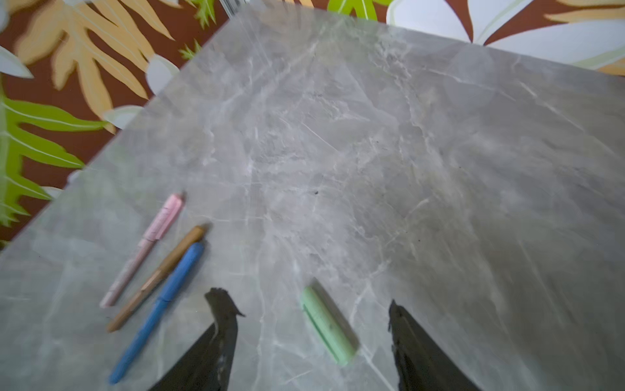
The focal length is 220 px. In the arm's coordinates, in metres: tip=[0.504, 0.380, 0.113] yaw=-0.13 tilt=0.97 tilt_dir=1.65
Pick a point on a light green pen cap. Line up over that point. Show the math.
Light green pen cap: pixel (328, 325)
Going straight down, the gripper lands at: (344, 316)
Error right in the image ≈ -0.011 m
Error up in the image ≈ -0.006 m
Image right, in the arm's axes = (cos(yaw), sin(yaw)) = (cos(-0.13), sin(-0.13)) = (0.992, -0.130)
Image up, in the arm's axes = (-sin(yaw), cos(yaw)) = (0.130, 0.992)
Move = error right × image right + error up × image up = -0.011 × (0.992, -0.130) + (-0.006) × (0.130, 0.992) = (-0.012, -0.005) m
New position = tip + move = (0.504, 0.380) + (-0.012, -0.005) = (0.492, 0.375) m
Distance to move = √((-0.012)² + (-0.005)²) = 0.013 m
Lined up to begin with (within 0.02 m)? 0.013 < 0.02, so yes
